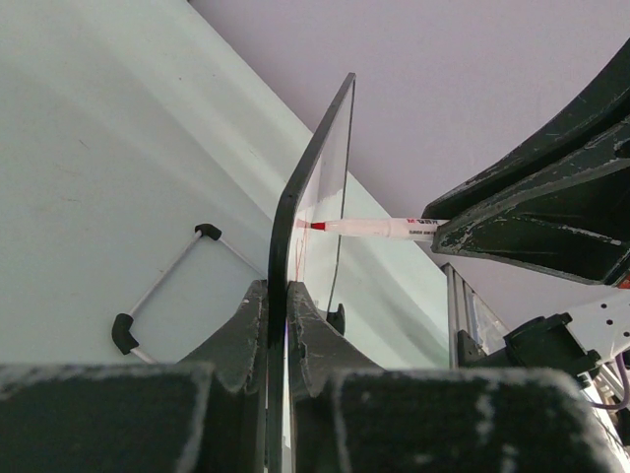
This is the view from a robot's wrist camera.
1. Could you estimate how far the point at 220,41 is from the camera?
The estimated depth of the point at 220,41 from the camera is 28.9 inches.
2. Could you estimate how far the point at 334,89 is from the camera?
The estimated depth of the point at 334,89 from the camera is 30.3 inches.
3. Could you estimate how far the point at 410,406 is from the camera?
The estimated depth of the point at 410,406 from the camera is 1.3 inches.
4. Could you estimate how far the point at 45,419 is from the camera?
The estimated depth of the point at 45,419 from the camera is 1.2 inches.
5. Could you estimate how far the point at 89,172 is from the camera?
The estimated depth of the point at 89,172 from the camera is 12.8 inches.
6. Could you estimate how far the point at 179,252 is from the camera?
The estimated depth of the point at 179,252 from the camera is 13.5 inches.
7. What depth does the camera see the point at 473,78 at?
The point at 473,78 is at a depth of 28.1 inches.
8. distance from the point at 410,406 to the point at 89,172?
The estimated distance from the point at 89,172 to the point at 410,406 is 13.9 inches.
